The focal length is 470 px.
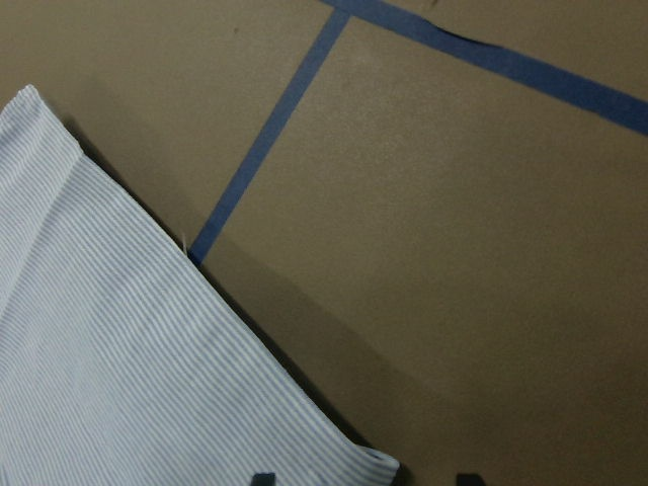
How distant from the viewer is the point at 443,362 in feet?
0.538

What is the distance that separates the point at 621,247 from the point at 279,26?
173 millimetres

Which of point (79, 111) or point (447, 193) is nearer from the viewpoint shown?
point (447, 193)

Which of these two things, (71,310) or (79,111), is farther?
(79,111)

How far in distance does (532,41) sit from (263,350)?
6.12 inches

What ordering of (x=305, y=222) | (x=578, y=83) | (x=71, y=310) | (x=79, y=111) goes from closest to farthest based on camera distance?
1. (x=578, y=83)
2. (x=305, y=222)
3. (x=71, y=310)
4. (x=79, y=111)

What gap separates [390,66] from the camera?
0.193 metres

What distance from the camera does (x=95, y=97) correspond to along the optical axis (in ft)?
0.910

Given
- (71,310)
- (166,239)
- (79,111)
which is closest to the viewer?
(166,239)

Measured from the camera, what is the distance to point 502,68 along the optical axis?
0.565 feet

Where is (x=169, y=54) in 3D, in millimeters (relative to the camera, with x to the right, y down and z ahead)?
(-85, -102, 255)

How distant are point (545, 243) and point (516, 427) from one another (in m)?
0.061

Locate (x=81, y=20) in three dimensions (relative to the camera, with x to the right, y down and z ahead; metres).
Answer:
(-0.155, -0.141, 0.297)

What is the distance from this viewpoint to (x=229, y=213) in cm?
21.7

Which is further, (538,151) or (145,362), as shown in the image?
(145,362)

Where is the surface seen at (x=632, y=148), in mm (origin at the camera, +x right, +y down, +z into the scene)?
(98, -30, 149)

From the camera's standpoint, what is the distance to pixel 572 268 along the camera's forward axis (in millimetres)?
151

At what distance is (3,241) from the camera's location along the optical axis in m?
0.275

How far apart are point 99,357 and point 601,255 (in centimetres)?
21.9

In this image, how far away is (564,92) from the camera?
161 millimetres

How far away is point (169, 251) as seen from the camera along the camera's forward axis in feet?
0.715

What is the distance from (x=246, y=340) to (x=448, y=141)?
4.46 inches

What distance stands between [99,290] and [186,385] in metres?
0.072
